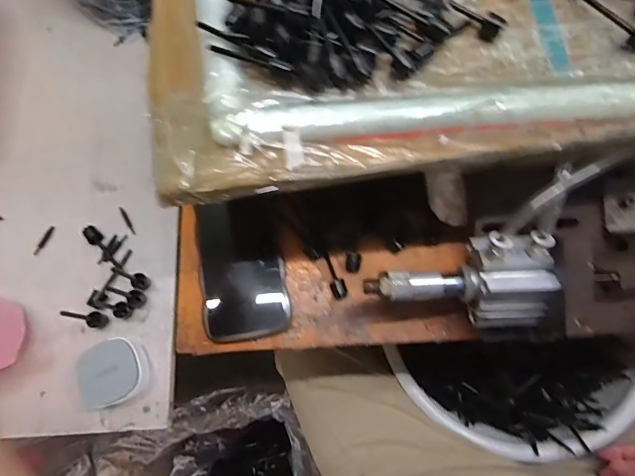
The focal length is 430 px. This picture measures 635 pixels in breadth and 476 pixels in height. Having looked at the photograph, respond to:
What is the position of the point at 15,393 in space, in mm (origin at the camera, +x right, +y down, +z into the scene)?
(-276, 142, 391)

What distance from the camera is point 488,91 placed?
28.4 centimetres

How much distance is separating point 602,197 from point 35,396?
1.733 feet

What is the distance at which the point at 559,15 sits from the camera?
0.316 meters

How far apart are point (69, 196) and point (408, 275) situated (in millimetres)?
358

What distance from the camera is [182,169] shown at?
11.31 inches

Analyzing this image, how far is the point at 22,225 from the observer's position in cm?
44.0

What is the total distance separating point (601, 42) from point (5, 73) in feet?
1.946

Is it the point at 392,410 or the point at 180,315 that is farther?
the point at 392,410

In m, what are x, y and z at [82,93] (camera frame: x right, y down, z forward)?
(-0.264, -0.163, 0.482)

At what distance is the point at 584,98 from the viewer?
0.274 m

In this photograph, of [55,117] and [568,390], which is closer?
[55,117]

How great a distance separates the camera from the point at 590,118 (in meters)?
0.276

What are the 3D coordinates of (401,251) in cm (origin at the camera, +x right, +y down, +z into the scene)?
(8.1, 1.4, 41.5)

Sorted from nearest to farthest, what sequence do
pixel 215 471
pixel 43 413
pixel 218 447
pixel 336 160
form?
pixel 336 160, pixel 43 413, pixel 218 447, pixel 215 471

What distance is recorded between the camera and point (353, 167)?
0.289 meters

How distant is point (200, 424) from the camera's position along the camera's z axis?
2.060 ft

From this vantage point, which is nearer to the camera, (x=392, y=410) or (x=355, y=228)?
(x=355, y=228)

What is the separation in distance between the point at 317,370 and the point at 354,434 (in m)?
0.086

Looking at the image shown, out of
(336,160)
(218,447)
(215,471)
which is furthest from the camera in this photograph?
(215,471)

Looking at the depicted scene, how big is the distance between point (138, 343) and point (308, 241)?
7.34 inches

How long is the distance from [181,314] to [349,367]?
241mm

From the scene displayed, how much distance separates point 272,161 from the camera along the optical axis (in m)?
0.285
